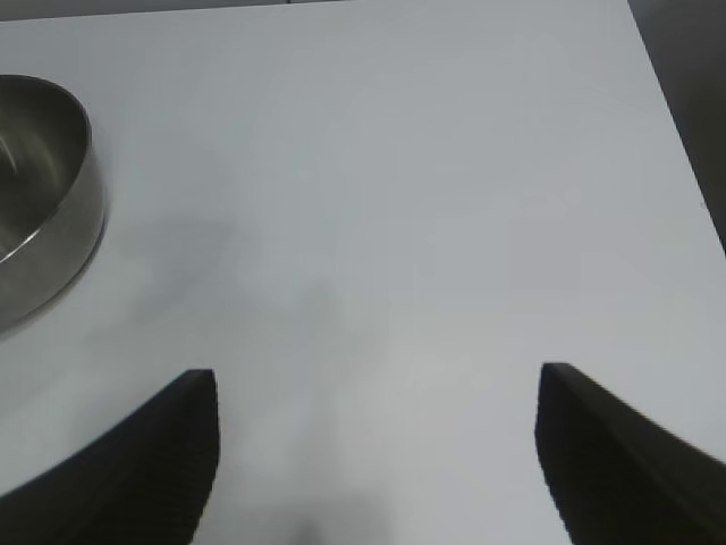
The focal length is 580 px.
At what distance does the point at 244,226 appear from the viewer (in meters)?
0.436

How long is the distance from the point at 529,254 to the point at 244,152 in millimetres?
242

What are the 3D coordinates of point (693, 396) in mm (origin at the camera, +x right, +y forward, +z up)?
(193, 347, -81)

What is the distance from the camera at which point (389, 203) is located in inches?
17.47

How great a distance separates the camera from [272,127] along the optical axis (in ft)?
1.632

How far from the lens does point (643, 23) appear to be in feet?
2.112

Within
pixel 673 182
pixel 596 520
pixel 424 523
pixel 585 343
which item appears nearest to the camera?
pixel 596 520

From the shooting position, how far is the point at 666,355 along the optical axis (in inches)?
14.29

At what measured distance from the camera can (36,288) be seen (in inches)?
14.57

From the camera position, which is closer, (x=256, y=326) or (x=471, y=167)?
(x=256, y=326)

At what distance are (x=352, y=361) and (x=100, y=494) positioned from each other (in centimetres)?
29.4

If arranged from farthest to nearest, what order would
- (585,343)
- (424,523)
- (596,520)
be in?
(585,343) > (424,523) > (596,520)

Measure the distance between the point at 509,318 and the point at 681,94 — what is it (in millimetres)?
474

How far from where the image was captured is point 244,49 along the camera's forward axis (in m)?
0.562

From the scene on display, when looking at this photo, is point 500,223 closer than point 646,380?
No

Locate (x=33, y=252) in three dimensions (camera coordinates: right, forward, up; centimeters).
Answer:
(-19.9, 35.1, 0.4)

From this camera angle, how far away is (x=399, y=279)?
403 millimetres

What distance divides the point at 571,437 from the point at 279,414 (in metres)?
0.264

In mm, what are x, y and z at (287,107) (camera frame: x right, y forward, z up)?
(-69, 512, 134)

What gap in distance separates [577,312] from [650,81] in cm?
25.2

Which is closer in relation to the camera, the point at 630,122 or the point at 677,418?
the point at 677,418

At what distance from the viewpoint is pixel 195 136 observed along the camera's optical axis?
1.624 feet
